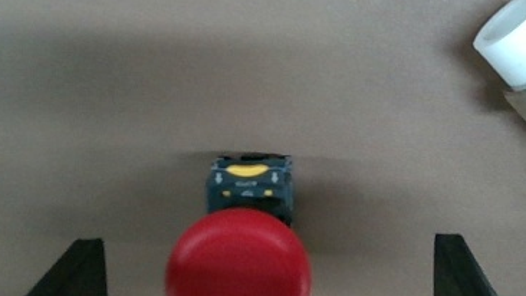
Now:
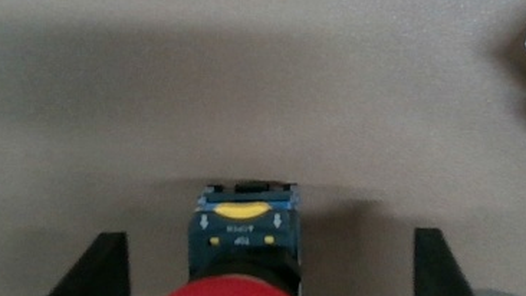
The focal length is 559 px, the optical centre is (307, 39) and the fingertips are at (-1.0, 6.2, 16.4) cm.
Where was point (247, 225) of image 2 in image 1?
[251, 181]
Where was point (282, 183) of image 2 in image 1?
[278, 155]
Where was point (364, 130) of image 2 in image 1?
[345, 112]
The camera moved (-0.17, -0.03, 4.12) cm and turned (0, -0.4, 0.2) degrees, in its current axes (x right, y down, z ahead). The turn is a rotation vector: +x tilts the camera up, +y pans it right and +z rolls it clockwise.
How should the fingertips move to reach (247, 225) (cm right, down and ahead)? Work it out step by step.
In image 1: (251, 181)
Lens distortion: small
Corrected for the turn = (251, 181) rotated by (0, 0.4, -0.2) degrees = (255, 181)
Shift in y = 181 - 225 = -44 px
Pixels from centre = 181 - 39 = 142 px
Depth = (focal length · move down - pixels from centre · move ahead) / shift = (559 · (-0.03) - 142 · 4.12) / (-44) = (-16.77 - 585.04) / (-44) = -601.81 / (-44) = 13.7 cm
Right of the camera = (x - centre x) · depth / focal length = (247 - 307) · 13.7 / 559 = -1.5 cm
Down from the camera = (y - centre y) · depth / focal length = (225 - 39) · 13.7 / 559 = 4.6 cm
Offset = (right, down, depth) - fingertips = (-1.5, 4.6, 13.7) - (-1.0, 6.2, 16.4) = (-0.5, -1.6, -2.7) cm
Between the fingers? no
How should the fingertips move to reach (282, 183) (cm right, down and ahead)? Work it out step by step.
In image 1: (278, 155)
Lens distortion: small
Corrected for the turn = (278, 155) rotated by (0, 0.4, -0.2) degrees = (282, 155)
Shift in y = 155 - 183 = -28 px
Pixels from centre = 155 - 39 = 116 px
Depth = (focal length · move down - pixels from centre · move ahead) / shift = (559 · (-0.03) - 116 · 4.12) / (-28) = (-16.77 - 477.92) / (-28) = -494.69 / (-28) = 17.7 cm
Right of the camera = (x - centre x) · depth / focal length = (282 - 307) · 17.7 / 559 = -0.8 cm
Down from the camera = (y - centre y) · depth / focal length = (183 - 39) · 17.7 / 559 = 4.6 cm
Offset = (right, down, depth) - fingertips = (-0.8, 4.6, 17.7) - (-1.0, 6.2, 16.4) = (0.2, -1.6, 1.3) cm
Between the fingers? maybe
